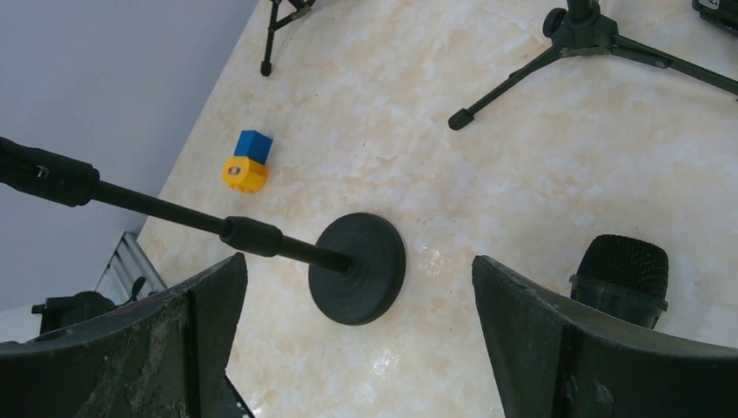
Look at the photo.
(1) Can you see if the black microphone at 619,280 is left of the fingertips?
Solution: Nope.
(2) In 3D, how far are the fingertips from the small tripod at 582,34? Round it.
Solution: 25 cm.
